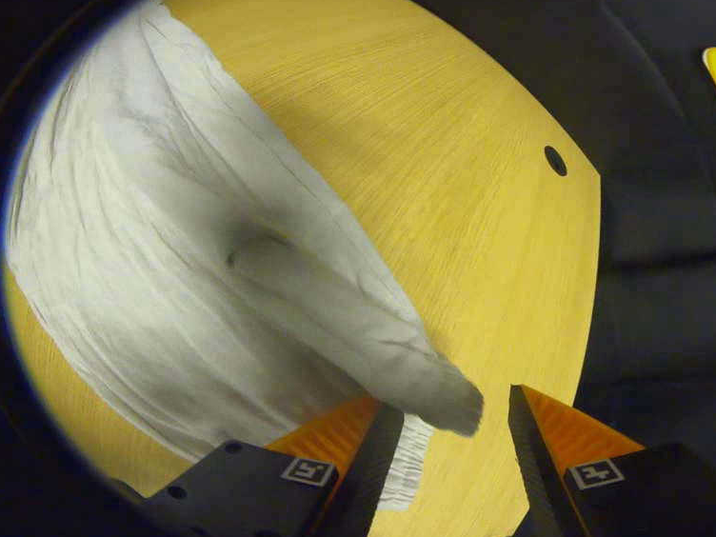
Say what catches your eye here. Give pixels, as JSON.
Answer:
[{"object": "trousers", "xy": [169, 263]}]

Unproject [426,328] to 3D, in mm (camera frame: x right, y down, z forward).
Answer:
(45, 47, 202)

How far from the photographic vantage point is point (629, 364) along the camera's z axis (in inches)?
15.84

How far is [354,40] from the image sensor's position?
26.2 cm

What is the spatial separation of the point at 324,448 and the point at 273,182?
0.547 ft

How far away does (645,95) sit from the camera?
0.718ft

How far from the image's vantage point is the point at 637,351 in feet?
1.290

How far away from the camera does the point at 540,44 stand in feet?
0.867

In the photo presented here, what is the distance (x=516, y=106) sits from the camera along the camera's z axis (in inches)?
13.79

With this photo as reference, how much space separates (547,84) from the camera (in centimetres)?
32.4

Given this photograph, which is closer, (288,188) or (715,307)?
(288,188)

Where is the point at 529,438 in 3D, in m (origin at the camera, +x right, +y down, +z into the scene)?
(0.056, 0.073, 0.083)

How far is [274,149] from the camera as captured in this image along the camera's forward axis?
19.1 cm

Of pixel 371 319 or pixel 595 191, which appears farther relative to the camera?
pixel 595 191

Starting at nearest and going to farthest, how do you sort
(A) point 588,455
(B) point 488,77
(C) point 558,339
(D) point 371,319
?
(A) point 588,455
(D) point 371,319
(C) point 558,339
(B) point 488,77

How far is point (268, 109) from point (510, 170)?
264 millimetres

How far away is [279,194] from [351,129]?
9.5cm

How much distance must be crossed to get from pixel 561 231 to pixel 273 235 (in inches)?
12.62
